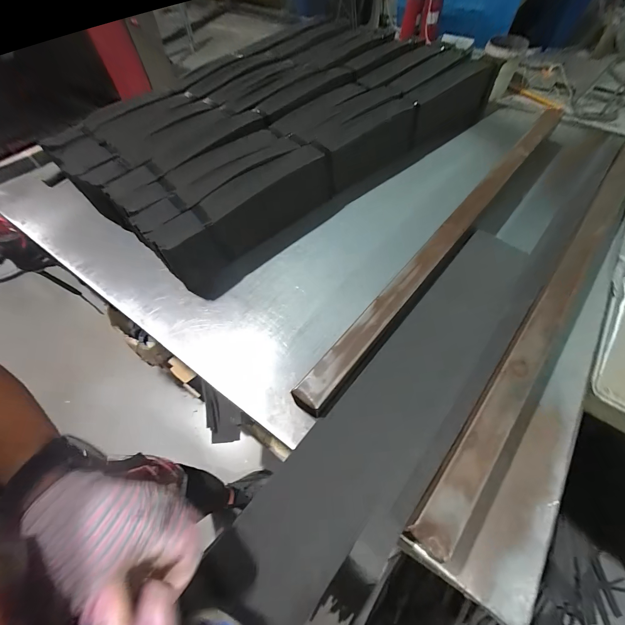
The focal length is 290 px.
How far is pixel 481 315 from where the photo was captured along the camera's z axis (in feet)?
1.581

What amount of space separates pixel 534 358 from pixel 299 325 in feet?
1.124

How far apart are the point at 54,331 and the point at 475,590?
1.767 m

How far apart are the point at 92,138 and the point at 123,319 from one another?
586 mm

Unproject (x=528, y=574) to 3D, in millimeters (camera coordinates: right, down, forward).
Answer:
(244, 295, 332)

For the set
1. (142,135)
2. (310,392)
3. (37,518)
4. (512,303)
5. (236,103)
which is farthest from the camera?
(236,103)

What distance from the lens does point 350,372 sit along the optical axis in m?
0.398

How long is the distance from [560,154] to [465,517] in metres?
0.910

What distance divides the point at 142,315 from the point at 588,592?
1465mm

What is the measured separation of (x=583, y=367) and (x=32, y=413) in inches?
28.01

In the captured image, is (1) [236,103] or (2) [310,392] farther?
(1) [236,103]

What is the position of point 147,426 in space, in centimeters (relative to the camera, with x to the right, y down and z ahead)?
(-68.3, 46.9, 121.6)

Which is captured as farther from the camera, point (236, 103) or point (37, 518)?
point (236, 103)

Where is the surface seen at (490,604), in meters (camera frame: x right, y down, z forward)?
(0.196, 0.322, 0.325)

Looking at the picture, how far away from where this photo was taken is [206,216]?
1.644 ft

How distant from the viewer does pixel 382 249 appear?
589mm

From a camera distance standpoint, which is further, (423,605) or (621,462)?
(621,462)

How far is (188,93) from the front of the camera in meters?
0.671

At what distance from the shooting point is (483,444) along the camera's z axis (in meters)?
0.339

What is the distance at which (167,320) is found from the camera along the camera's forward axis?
53.0 cm

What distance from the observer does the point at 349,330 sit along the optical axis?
42.3 cm

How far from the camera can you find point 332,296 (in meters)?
0.554

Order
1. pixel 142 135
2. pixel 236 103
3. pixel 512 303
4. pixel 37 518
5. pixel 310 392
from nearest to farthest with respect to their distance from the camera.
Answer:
1. pixel 37 518
2. pixel 310 392
3. pixel 512 303
4. pixel 142 135
5. pixel 236 103
